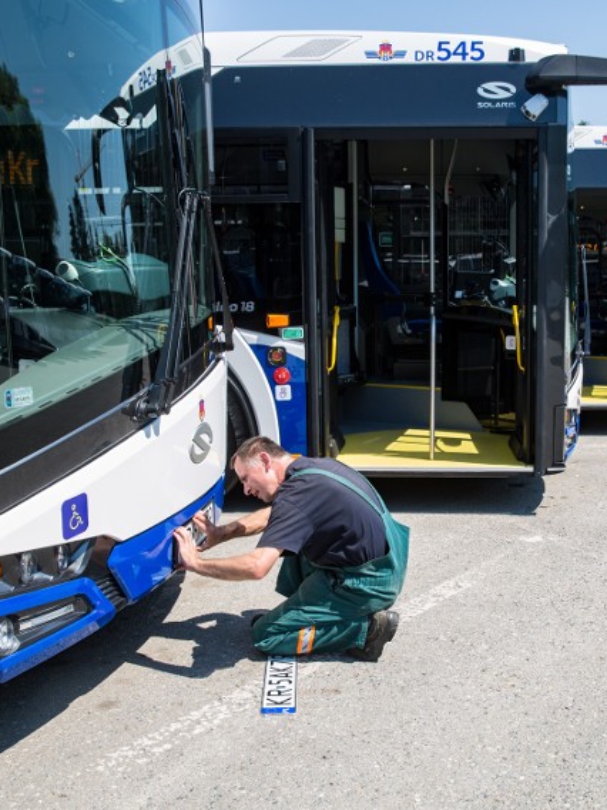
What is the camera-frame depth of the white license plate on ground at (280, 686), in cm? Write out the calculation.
Opposite edges: (279, 657), (277, 714)
Physical span parallel to the image plane: about 24.6 cm
Span in the image = sqrt((279 - 277)^2 + (714 - 657)^2) = 57 px
Focal length: about 1000 px
Depth = focal length * physical span / span in the image = 1000 * 24.6 / 57 = 431.6 cm
